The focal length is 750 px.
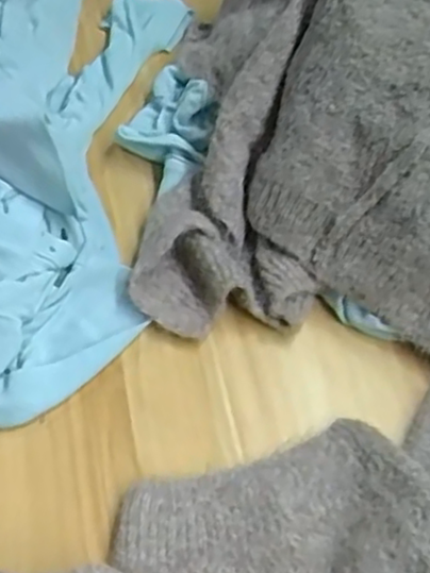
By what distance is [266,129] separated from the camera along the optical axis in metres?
0.654

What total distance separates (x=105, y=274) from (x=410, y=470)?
0.948 ft

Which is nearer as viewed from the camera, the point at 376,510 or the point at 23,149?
the point at 376,510

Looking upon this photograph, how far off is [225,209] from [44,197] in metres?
0.154

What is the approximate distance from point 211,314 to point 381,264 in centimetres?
14.3

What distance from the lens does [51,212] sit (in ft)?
2.108

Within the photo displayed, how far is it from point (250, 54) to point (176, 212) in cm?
15.7

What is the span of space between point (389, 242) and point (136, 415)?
0.240m

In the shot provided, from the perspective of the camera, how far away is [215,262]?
62.0cm

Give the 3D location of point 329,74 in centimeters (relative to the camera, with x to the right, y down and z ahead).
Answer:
(9.0, -16.8, 61.0)

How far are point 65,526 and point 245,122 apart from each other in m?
0.365

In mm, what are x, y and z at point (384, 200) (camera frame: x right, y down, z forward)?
(132, -67, 600)

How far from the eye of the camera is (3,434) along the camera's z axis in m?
0.540

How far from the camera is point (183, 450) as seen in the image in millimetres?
550

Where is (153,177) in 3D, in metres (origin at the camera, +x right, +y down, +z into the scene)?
(-0.060, -0.106, 0.730)

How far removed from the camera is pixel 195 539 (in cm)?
50.0

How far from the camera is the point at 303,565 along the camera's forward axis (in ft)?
1.607

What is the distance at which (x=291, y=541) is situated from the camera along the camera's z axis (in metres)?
0.499

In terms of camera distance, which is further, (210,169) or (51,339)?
(210,169)

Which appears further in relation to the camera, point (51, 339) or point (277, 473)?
point (51, 339)

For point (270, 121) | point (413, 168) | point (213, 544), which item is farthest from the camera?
point (270, 121)

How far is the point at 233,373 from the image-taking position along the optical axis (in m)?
0.597

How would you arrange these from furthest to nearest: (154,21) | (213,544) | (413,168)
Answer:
(154,21) > (413,168) > (213,544)
